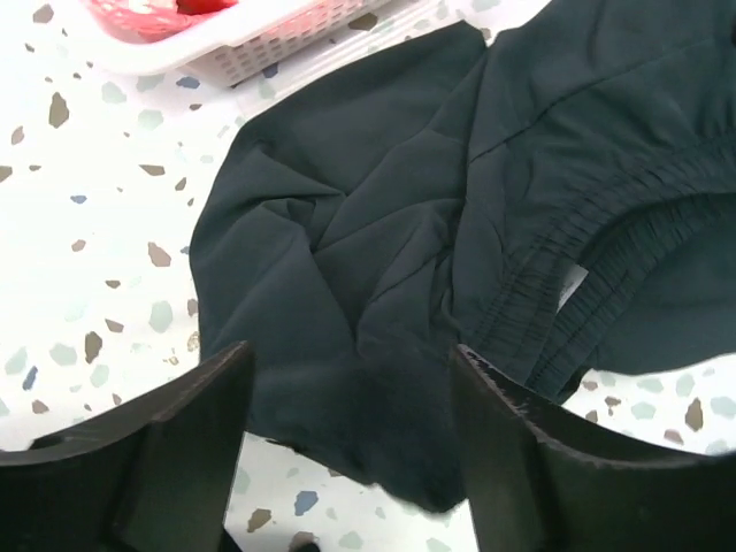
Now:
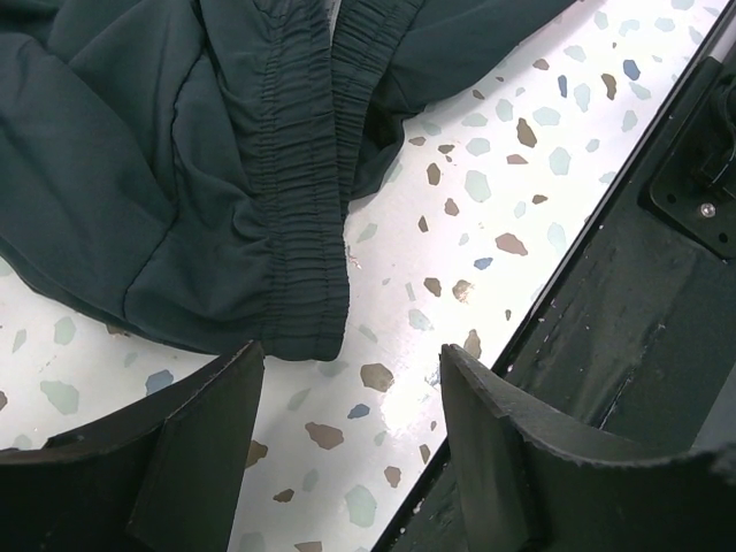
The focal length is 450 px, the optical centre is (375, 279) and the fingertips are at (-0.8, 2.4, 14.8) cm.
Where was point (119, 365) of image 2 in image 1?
[282, 474]
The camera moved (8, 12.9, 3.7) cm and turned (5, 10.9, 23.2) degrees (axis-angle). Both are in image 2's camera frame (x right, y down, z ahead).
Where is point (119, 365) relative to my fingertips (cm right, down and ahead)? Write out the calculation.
Match in image 1: (282, 474)
Lens distortion: small
With the camera's turn undone = (282, 474) rotated by (-5, -10.9, -23.2) degrees = (287, 573)
Disparity in y = 573 − 365 = 208 px
Pixels from centre = 573 − 279 = 294 px
Depth = (focal length × move down − pixels from centre × move ahead) / disparity = (450 × 12.9 − 294 × 3.7) / 208 = (5805 − 1087.8) / 208 = 4717.2 / 208 = 22.7 cm
Right of the camera = (x − centre x) × depth / focal length = (119 − 375) × 22.7 / 450 = -12.9 cm
Down from the camera = (y − centre y) × depth / focal length = (365 − 279) × 22.7 / 450 = 4.3 cm
From the fingertips = (right, down, depth) − fingertips = (-12.9, 4.3, 22.7) − (-0.8, 2.4, 14.8) = (-12.1, 1.9, 7.9) cm
If I closed now, would that point be between the fingertips? no
